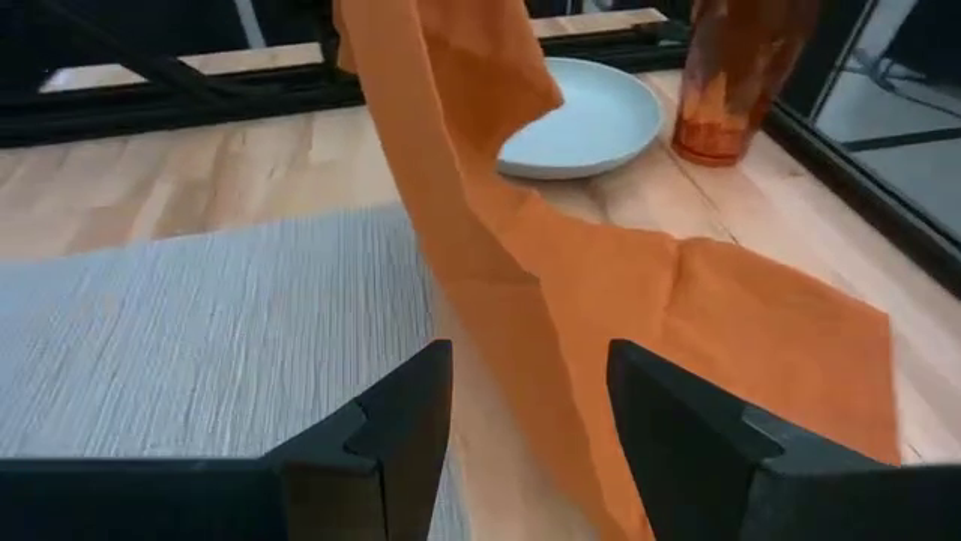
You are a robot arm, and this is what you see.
Please estimate the fingertips' distance from the orange tumbler at pixel x=748, y=36. Measure in millimeters. A rough figure will do. Just the number.
336
Please say whether the plate at pixel x=586, y=140 lies to the right of the robot's hand.
yep
In 3D, how far are the fingertips from the orange napkin at pixel x=559, y=284? Measure in millimeters. A rough figure will do. Just the number.
196
find the forward offset of the plate at pixel x=586, y=140 from the fingertips along the gripper's pointing direction
Measure in millimeters. A rough figure will do. Just the number.
351
On the wrist camera, does the arm need to shift up or down to be pointed dead at the plate at pixel x=586, y=140?
up
